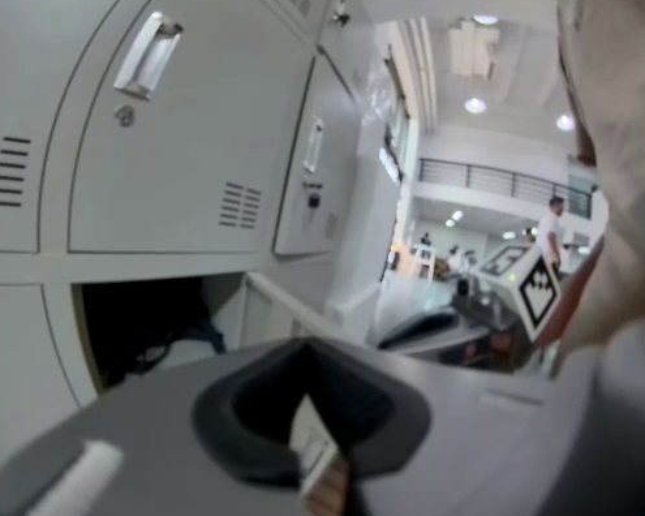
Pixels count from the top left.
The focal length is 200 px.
What's the depth of the spot at column 254, row 280 in this frame (mm)? Just the number.

294

Distance of the spot at column 149, row 387 from the lens (mm)? Just the number.

43

Is distance camera to the spot at column 430, row 186 smaller than 10000 millimeters?

Yes.

